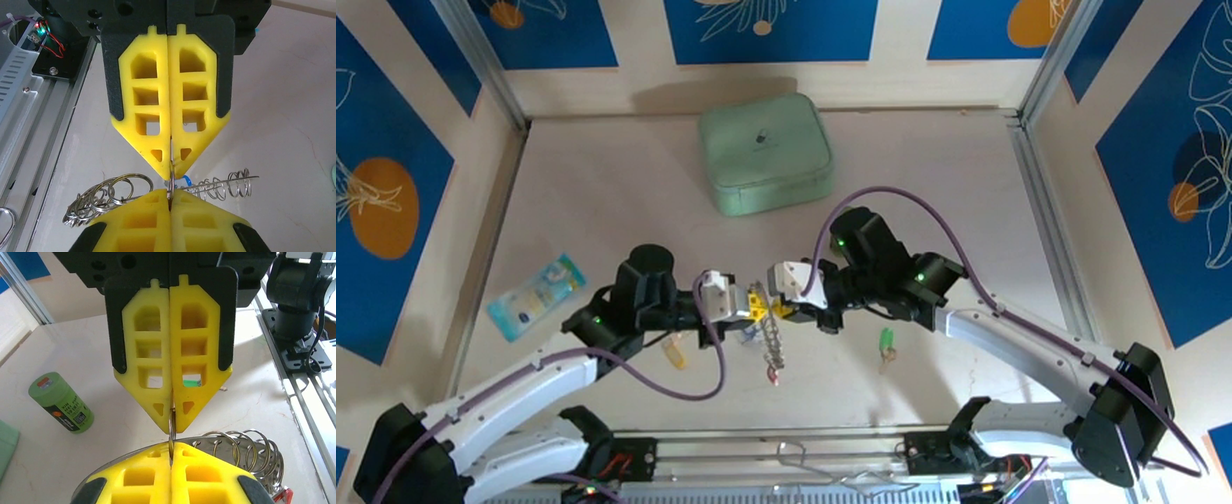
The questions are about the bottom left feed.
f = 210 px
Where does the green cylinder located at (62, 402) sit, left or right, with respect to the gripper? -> Left.
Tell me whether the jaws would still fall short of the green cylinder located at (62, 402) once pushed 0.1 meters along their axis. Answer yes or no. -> Yes.
